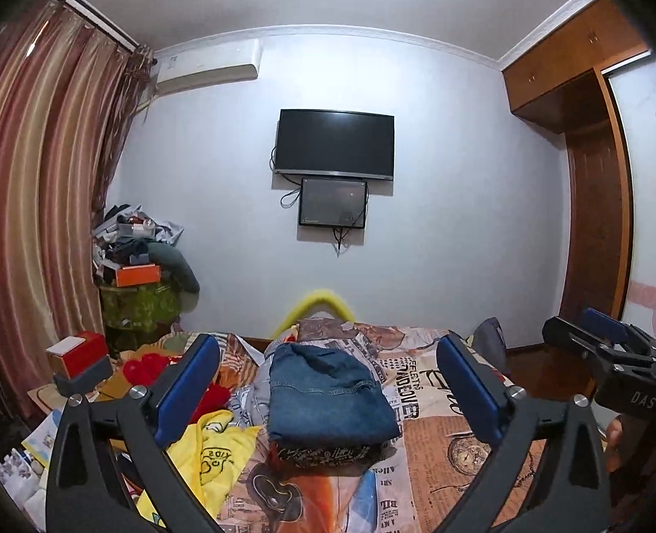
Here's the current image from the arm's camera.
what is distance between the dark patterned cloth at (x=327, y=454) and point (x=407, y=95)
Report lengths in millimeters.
1922 mm
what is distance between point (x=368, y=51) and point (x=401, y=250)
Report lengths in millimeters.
1462 mm
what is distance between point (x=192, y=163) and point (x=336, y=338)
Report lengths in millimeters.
1482 mm
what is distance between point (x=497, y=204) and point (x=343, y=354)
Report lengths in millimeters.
1692 mm
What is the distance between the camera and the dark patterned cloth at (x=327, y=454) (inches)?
15.5 in
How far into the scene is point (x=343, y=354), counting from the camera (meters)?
0.557 m
